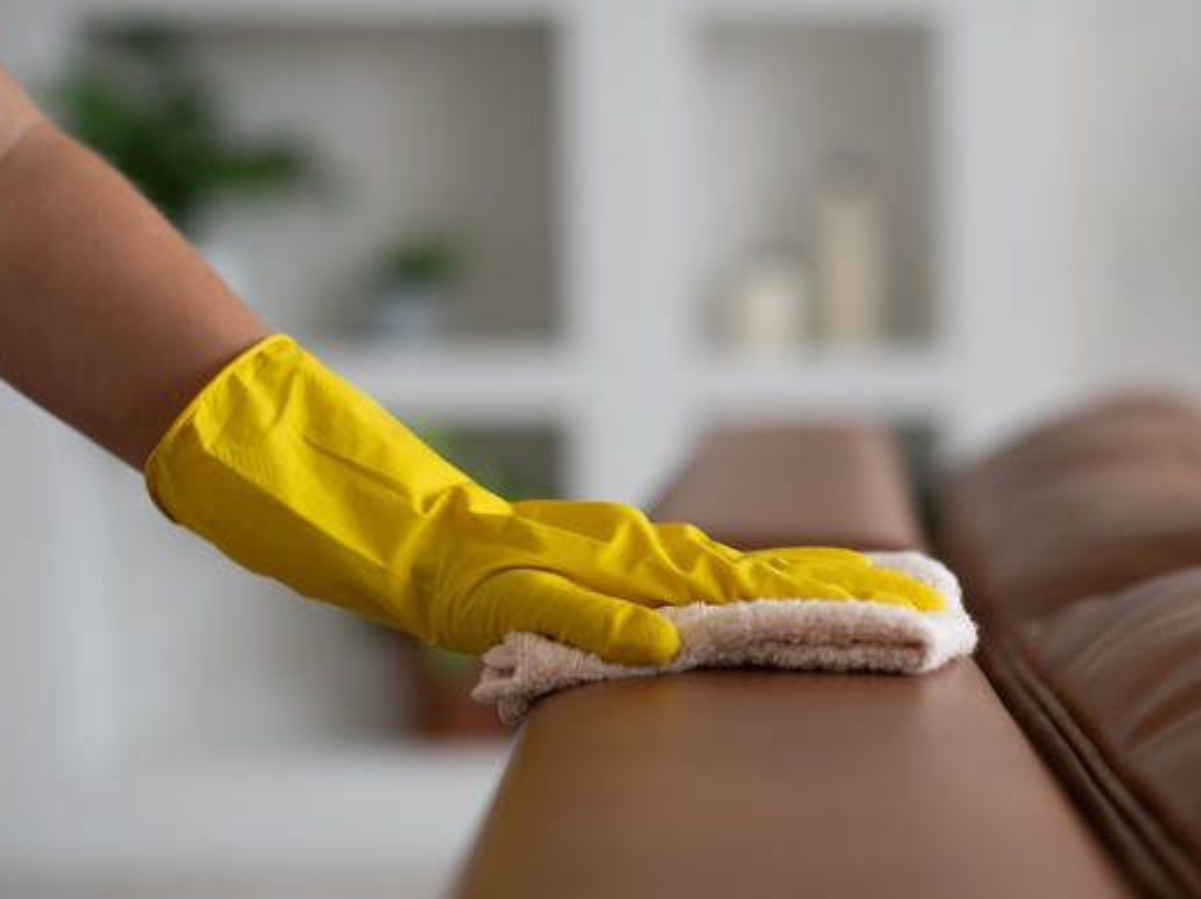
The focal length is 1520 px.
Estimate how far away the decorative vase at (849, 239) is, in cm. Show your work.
Endpoints: (841, 154), (855, 349)
Physical size ≈ 38.2 cm
Size in pixels = √((855 - 841)² + (349 - 154)²) = 196 px
Depth = focal length · physical size / size in pixels = 1520 · 38.2 / 196 = 296.2 cm
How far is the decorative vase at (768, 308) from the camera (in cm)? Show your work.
Endpoints: (762, 244), (762, 358)
Physical size ≈ 22.2 cm
Size in pixels = 358 - 244 = 114 px
Depth = focal length · physical size / size in pixels = 1520 · 22.2 / 114 = 296.0 cm
